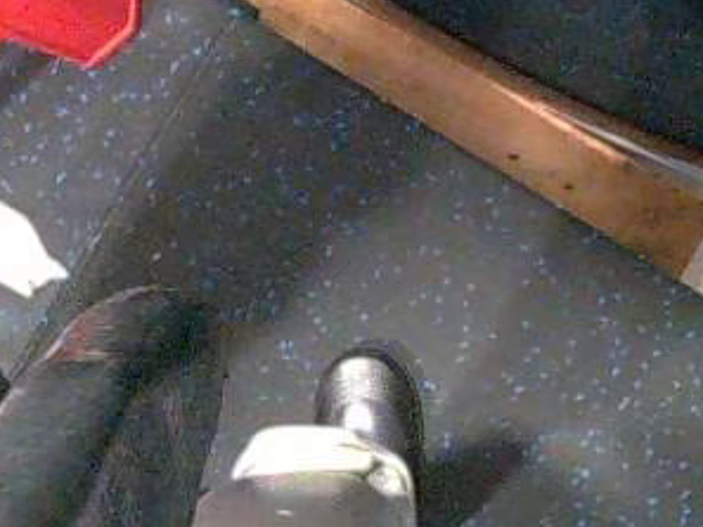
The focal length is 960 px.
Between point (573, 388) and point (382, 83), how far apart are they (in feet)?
0.799

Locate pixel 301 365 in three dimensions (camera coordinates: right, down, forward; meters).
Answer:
(-0.031, 0.066, 0.636)

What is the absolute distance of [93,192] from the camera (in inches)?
25.20

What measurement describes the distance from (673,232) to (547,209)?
4.03 inches

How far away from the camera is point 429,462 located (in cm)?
63.1

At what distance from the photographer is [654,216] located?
0.650 metres

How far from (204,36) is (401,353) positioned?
24.4 centimetres

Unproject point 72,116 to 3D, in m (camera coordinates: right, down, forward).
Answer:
(-0.182, -0.097, 0.638)

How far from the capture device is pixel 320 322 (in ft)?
2.076

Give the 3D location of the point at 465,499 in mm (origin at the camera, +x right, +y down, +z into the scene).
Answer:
(75, 154, 630)

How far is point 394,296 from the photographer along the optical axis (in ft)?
2.057

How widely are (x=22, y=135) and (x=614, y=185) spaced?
39.8 cm

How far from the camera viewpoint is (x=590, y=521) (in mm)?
623

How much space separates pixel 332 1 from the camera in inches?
26.17

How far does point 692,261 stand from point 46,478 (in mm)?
639

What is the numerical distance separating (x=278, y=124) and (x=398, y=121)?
7.9cm

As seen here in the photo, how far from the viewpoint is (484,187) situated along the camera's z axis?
24.39 inches

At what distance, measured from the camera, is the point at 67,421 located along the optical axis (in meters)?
0.070
